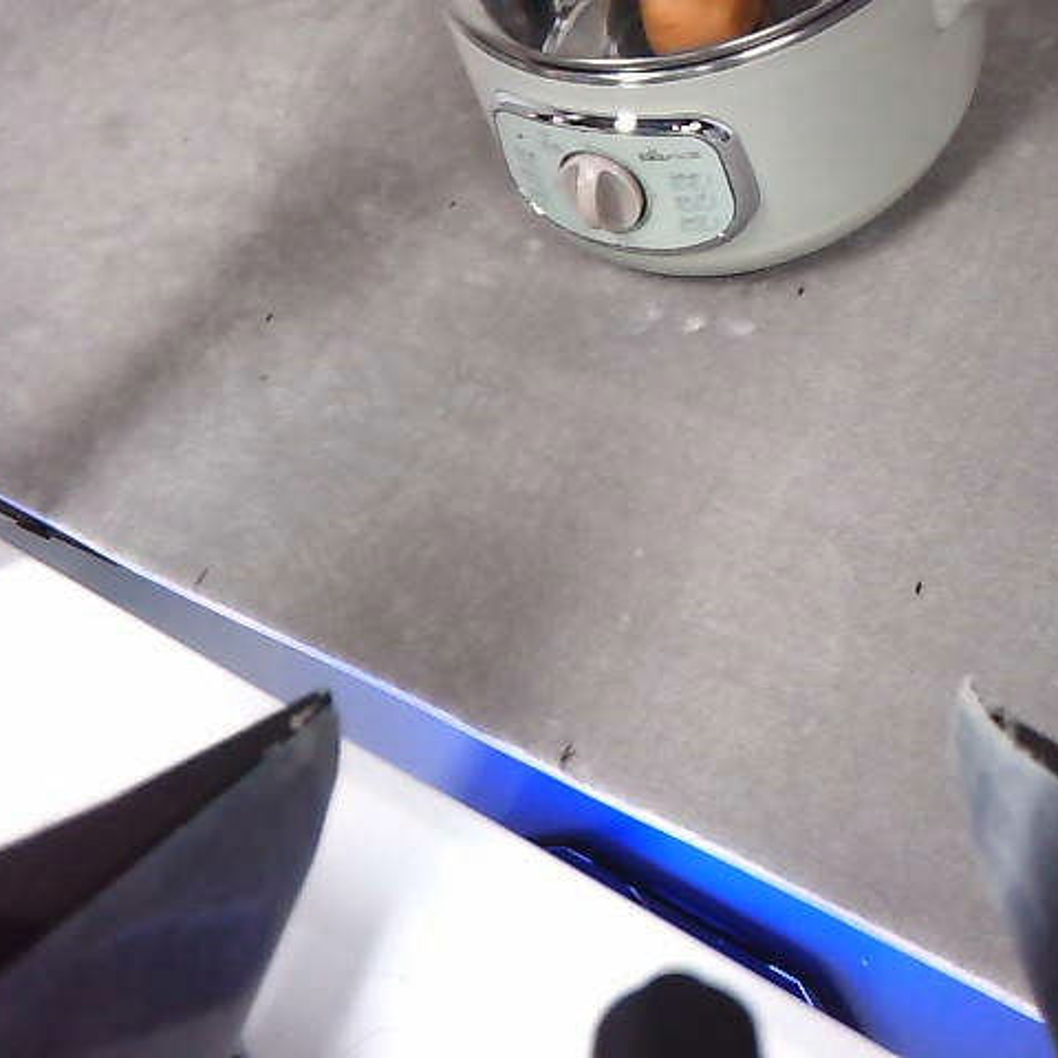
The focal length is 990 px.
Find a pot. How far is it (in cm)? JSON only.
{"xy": [821, 131], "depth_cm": 40.2}
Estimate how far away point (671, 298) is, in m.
0.498
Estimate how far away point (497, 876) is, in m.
0.395
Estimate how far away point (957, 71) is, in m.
0.433
